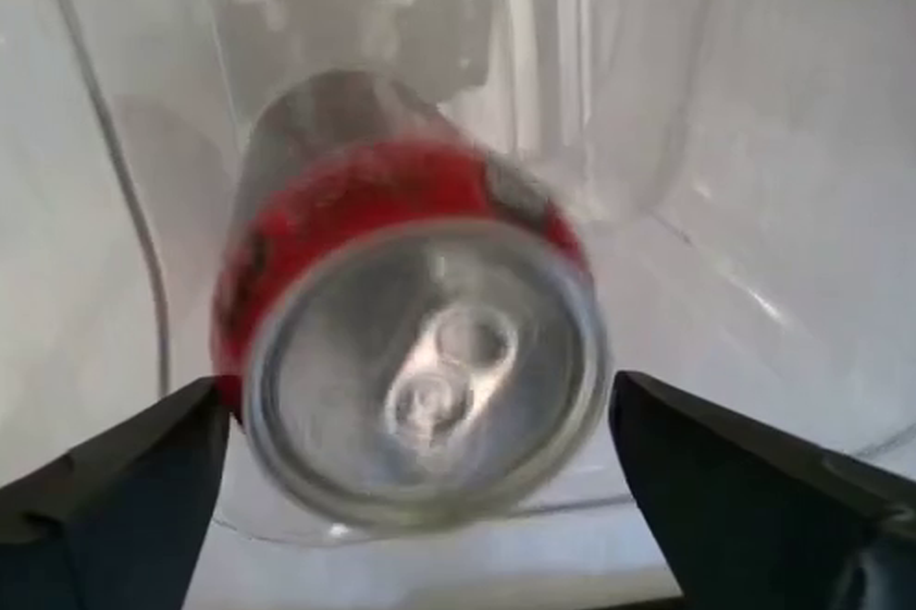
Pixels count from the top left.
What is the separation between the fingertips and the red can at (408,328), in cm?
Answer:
2.0 cm
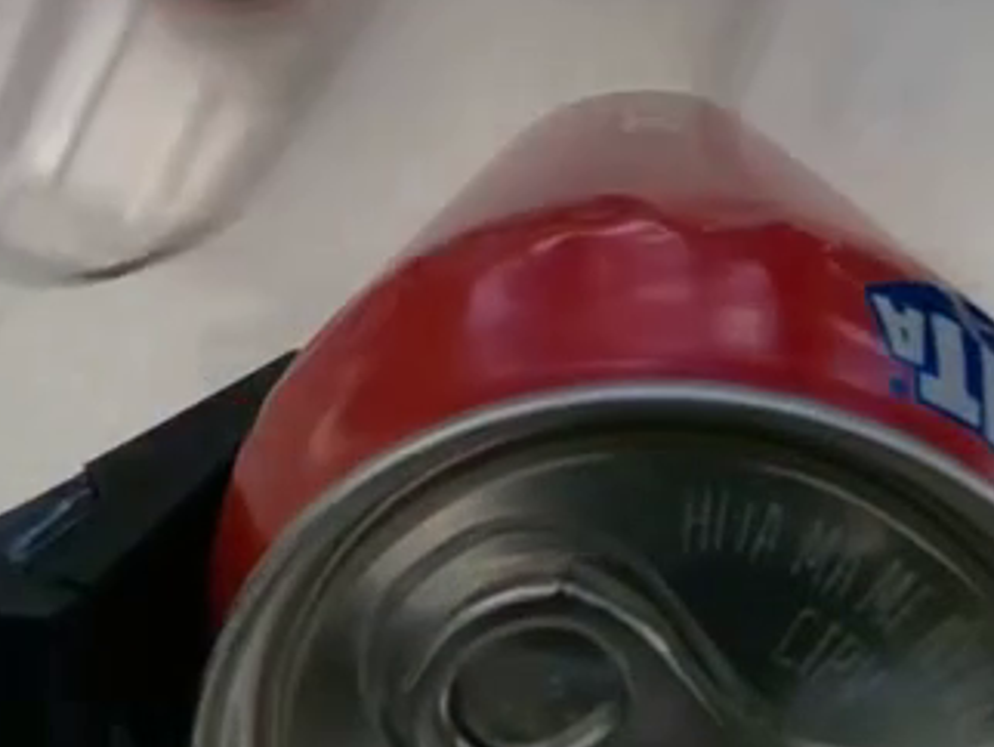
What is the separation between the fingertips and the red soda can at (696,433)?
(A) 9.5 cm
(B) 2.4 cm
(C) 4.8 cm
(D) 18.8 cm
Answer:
C
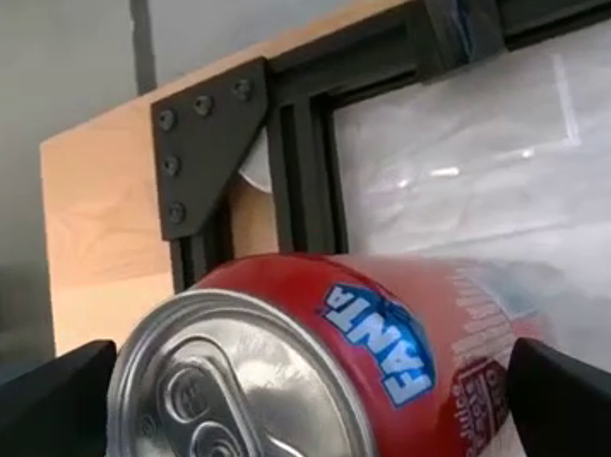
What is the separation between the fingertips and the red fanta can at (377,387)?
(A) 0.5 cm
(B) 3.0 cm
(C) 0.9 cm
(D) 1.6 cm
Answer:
B
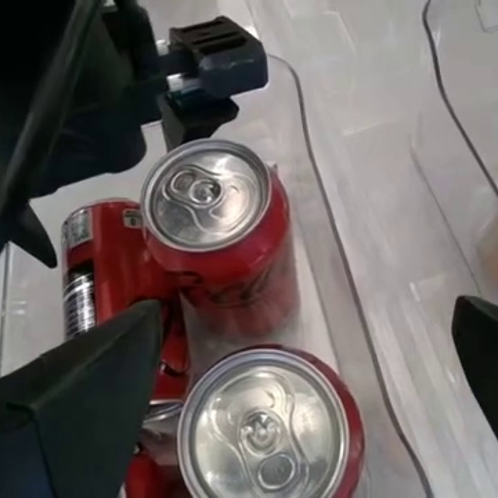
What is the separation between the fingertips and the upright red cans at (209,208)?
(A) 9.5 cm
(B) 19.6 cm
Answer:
A
